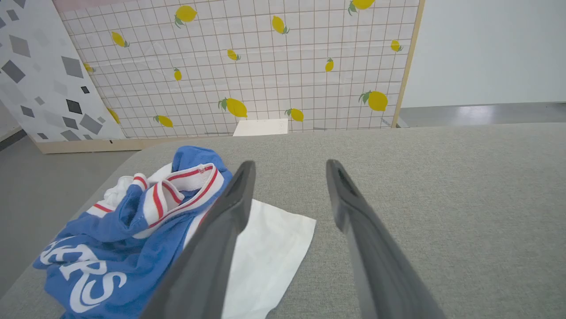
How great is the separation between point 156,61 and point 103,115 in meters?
0.422

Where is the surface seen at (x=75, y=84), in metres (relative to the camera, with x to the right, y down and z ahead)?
(-0.885, -0.280, 0.885)

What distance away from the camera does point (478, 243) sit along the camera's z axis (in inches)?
8.32

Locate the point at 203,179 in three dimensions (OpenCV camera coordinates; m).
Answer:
(-0.091, 0.034, 0.247)

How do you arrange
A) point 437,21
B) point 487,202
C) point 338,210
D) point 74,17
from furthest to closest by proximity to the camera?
point 437,21, point 74,17, point 487,202, point 338,210

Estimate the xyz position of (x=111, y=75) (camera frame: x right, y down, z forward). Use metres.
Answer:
(-0.697, -0.308, 0.859)

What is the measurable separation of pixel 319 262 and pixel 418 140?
296 mm

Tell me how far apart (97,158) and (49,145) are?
0.303 meters

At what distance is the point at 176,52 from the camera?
80.2 centimetres

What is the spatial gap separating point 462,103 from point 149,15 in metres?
1.453

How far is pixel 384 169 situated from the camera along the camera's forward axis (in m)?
0.315

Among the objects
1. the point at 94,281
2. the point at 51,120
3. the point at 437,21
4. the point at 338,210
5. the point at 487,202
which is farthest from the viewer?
the point at 51,120

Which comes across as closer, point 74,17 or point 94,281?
point 94,281

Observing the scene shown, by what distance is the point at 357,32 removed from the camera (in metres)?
0.745

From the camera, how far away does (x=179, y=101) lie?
921mm

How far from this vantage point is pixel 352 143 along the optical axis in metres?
0.384

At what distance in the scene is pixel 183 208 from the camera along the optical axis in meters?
0.224

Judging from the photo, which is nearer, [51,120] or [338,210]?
[338,210]

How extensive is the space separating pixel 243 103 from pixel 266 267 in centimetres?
79.4

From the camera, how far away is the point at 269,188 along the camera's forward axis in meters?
0.302

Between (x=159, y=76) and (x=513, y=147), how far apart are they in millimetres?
1063

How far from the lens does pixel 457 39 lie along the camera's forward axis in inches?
35.71

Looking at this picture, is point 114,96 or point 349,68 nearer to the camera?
point 349,68
